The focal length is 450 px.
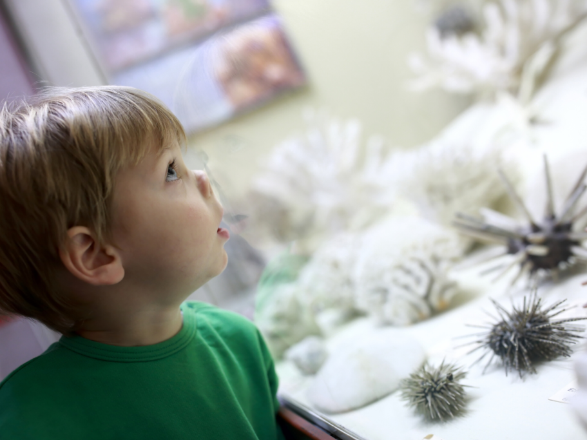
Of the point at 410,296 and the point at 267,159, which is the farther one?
the point at 267,159

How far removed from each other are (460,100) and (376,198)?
449 millimetres

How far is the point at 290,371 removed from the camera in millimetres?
868

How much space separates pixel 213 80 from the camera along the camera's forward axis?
1.00 metres

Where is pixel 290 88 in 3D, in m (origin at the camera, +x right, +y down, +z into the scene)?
(-0.01, -0.32, 1.11)

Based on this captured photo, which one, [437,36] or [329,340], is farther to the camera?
[437,36]

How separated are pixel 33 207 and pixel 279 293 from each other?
563mm

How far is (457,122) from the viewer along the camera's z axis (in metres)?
1.41

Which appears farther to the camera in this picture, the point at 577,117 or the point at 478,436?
the point at 577,117

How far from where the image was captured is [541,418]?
45cm

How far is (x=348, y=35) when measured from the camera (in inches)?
46.4

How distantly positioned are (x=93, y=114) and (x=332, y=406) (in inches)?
20.3

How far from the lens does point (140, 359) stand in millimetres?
570

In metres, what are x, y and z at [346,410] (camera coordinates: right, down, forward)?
(0.08, 0.28, 0.66)

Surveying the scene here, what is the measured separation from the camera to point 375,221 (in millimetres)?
1306

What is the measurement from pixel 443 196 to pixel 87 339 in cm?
80

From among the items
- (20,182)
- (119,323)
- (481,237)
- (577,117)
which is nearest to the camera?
(20,182)

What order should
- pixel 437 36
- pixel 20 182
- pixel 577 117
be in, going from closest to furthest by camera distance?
pixel 20 182 → pixel 577 117 → pixel 437 36

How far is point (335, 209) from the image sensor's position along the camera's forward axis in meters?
1.31

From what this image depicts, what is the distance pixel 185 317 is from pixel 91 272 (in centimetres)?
19

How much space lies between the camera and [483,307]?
71cm

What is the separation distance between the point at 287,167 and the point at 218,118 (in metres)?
0.29

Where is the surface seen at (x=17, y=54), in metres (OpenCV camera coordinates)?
(-0.62, -0.37, 0.99)
